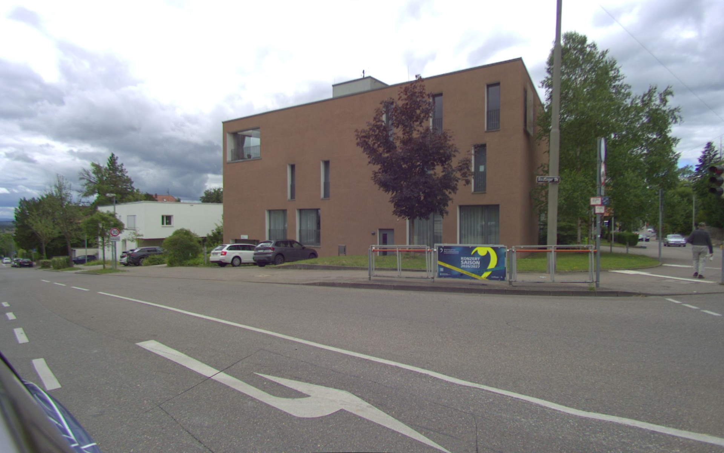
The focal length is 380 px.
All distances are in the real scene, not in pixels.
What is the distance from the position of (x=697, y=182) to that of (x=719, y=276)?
91517 millimetres

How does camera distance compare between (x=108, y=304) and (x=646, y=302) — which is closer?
(x=646, y=302)

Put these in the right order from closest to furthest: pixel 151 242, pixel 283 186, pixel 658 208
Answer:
pixel 658 208, pixel 283 186, pixel 151 242

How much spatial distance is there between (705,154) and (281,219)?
95.3 meters

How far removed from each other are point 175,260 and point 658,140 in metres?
31.2

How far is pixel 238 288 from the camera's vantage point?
12.5m

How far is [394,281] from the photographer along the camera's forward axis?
1147cm

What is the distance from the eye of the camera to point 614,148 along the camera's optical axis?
61.2 ft

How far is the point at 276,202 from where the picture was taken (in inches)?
1112

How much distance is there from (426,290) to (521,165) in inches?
483

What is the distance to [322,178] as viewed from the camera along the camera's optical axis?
2610 cm

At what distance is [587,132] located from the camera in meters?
19.5

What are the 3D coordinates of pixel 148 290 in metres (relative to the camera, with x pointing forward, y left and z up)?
(13.04, 7.22, -2.21)

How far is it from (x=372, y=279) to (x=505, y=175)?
1114 centimetres

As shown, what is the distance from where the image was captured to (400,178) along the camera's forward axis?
53.8ft

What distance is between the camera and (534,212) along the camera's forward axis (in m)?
21.7

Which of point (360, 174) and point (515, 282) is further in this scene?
point (360, 174)

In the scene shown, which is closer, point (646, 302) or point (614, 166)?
point (646, 302)

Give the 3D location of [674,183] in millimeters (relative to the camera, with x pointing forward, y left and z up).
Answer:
(19288, -16320, 2067)

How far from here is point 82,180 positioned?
72651 millimetres

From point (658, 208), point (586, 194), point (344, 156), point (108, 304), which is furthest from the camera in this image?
point (344, 156)

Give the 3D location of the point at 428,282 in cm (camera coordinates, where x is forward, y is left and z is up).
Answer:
(1108, -213, -163)

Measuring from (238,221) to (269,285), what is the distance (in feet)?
60.8
